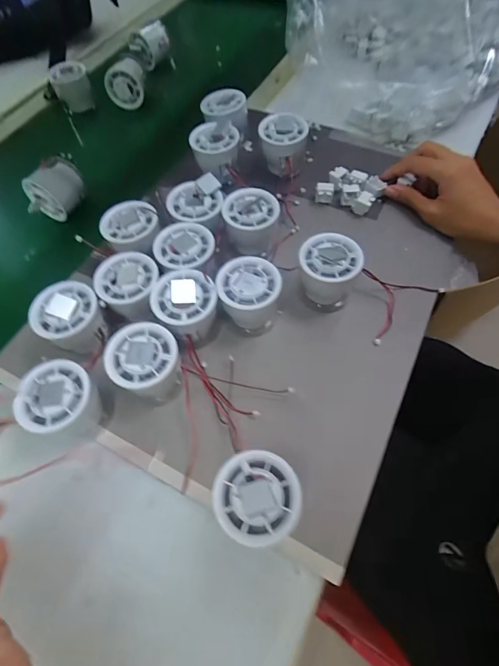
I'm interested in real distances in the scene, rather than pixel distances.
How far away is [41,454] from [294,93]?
56.9 centimetres

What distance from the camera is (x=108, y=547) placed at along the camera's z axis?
0.276m

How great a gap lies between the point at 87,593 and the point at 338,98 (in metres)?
0.643

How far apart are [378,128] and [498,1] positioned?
0.746 feet

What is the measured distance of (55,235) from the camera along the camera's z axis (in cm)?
49.1

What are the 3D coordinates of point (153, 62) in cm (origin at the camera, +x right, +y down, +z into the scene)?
(-17.3, -49.0, 64.9)

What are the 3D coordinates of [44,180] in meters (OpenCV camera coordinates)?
(-0.244, -0.181, 0.427)

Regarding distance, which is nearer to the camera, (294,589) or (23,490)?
(294,589)

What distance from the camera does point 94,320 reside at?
1.051 feet

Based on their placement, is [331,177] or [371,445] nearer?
[371,445]

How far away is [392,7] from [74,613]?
78.0 centimetres

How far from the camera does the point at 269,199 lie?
0.370 m

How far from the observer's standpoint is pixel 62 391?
27.7 cm

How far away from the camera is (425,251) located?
40.2cm

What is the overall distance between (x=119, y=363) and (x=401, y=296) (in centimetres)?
27.8

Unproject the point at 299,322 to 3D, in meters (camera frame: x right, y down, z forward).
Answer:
(0.051, -0.011, 0.363)

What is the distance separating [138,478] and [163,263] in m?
0.192

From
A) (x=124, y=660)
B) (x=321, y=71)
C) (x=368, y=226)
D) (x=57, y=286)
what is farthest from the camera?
(x=321, y=71)

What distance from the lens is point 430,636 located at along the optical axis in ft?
1.261

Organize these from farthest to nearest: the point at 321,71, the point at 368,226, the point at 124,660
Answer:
the point at 321,71, the point at 368,226, the point at 124,660

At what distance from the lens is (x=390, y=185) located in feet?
1.361

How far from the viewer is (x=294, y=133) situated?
16.33 inches

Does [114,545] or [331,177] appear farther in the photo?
[331,177]
